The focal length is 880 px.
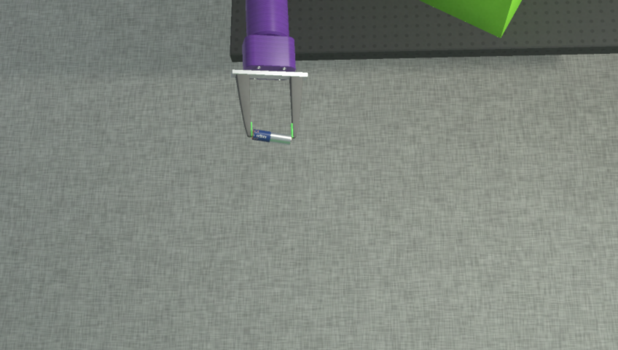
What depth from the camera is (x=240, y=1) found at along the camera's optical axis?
4.628 feet

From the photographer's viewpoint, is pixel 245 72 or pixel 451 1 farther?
pixel 451 1

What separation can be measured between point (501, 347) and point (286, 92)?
2.583 feet

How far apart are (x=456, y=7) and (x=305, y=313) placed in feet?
2.926

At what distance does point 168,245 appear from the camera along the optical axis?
2065 millimetres

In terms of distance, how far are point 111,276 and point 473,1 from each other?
113.7 cm

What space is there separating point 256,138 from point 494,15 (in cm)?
43.0

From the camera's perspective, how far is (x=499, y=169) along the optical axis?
6.787 feet

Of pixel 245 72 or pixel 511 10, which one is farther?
pixel 511 10

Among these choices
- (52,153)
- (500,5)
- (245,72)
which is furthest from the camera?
(52,153)

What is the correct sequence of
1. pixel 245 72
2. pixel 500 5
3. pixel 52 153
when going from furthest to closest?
pixel 52 153, pixel 500 5, pixel 245 72

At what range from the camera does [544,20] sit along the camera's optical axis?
1.366m

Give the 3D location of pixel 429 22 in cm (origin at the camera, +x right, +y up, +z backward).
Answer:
(18.9, 23.9, -137.7)

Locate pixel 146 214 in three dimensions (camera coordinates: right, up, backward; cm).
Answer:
(-38.7, -9.3, -209.2)

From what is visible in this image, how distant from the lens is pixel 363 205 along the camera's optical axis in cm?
206.3

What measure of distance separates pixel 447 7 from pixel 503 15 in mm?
101

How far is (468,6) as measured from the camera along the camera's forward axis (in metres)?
1.329

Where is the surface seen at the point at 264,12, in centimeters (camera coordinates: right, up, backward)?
(-5.9, 21.6, -117.1)

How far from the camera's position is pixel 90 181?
2.127 meters

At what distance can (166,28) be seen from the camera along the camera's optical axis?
7.359 feet

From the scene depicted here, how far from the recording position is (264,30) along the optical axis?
3.817 feet

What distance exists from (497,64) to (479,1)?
0.879 m
